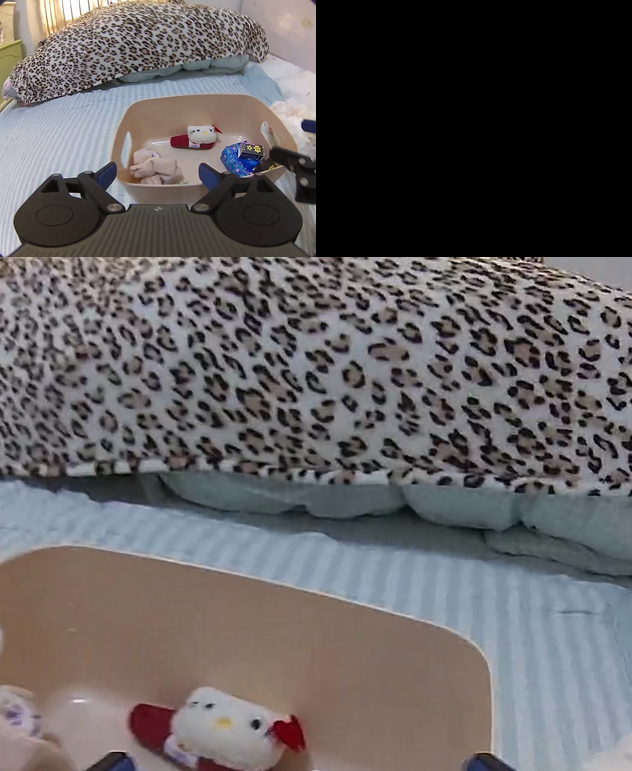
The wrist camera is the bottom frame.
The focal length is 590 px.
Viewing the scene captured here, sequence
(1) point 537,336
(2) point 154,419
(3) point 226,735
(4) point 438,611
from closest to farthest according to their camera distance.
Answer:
(3) point 226,735 < (4) point 438,611 < (1) point 537,336 < (2) point 154,419

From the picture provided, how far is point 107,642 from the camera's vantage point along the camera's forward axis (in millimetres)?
372

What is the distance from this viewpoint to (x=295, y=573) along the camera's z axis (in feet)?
1.93

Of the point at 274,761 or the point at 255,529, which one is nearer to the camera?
the point at 274,761

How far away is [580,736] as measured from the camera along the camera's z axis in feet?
1.29

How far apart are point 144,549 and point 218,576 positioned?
0.29 meters

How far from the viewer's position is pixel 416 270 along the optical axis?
0.67 meters

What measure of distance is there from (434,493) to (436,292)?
0.24 meters

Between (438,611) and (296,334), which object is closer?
(438,611)

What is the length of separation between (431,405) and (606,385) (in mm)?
198

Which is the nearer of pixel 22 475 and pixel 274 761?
pixel 274 761

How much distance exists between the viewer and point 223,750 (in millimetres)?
309

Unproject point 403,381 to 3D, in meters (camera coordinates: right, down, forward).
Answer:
(0.093, -0.144, 0.626)

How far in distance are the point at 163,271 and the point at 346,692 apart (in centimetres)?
58.4

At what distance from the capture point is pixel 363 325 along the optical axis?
0.63 meters

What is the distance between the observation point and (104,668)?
37.8 centimetres

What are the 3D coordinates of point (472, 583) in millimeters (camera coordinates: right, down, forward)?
(162, 69, 600)

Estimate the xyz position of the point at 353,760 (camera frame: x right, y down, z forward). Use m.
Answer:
(0.022, 0.144, 0.329)

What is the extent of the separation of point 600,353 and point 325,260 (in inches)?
13.29

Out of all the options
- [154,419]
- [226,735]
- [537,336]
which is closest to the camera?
[226,735]

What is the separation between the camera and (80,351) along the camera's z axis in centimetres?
68.1

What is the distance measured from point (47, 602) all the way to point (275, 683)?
16.1 centimetres

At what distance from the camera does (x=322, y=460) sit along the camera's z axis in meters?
0.66
